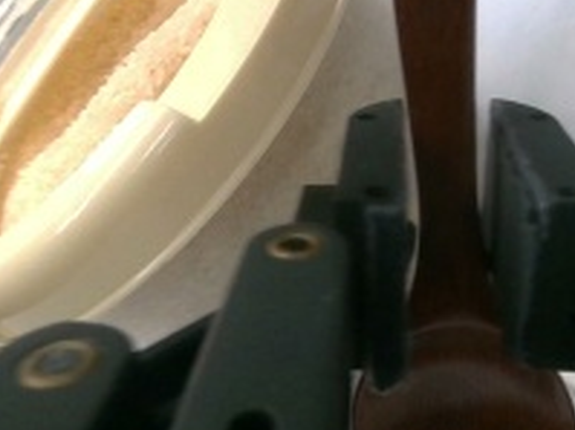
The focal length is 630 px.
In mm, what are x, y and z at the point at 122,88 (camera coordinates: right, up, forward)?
(-63, 50, 264)

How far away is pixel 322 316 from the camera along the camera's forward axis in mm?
70

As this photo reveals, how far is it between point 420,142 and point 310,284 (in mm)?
32

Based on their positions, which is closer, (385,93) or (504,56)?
(385,93)

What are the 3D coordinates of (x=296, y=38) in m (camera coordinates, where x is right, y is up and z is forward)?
(0.003, 0.043, 0.155)

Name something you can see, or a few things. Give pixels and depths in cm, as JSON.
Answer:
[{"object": "dark wooden spoon", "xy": [446, 246], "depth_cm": 9.8}]

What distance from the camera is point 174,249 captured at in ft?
0.53

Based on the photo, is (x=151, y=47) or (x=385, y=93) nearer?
(x=385, y=93)

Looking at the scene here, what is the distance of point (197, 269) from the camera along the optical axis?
0.593 feet

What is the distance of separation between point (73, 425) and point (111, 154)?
0.10 meters

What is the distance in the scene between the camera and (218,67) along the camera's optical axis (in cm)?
15.5

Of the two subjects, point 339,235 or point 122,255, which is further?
point 122,255

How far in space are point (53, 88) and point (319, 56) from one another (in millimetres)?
151

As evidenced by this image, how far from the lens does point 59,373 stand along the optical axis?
0.07 m

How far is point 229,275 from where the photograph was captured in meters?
0.19

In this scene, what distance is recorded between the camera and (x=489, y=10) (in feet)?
1.06

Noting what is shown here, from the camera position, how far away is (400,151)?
0.10 metres

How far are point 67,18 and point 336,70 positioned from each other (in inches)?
5.68
